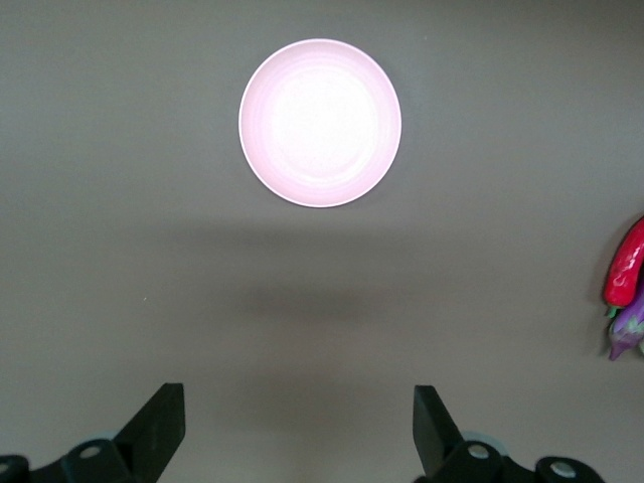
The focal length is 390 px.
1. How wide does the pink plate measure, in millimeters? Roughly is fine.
197
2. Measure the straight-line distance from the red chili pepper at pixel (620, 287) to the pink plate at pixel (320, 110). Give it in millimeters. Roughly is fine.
470
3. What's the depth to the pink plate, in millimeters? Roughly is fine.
487
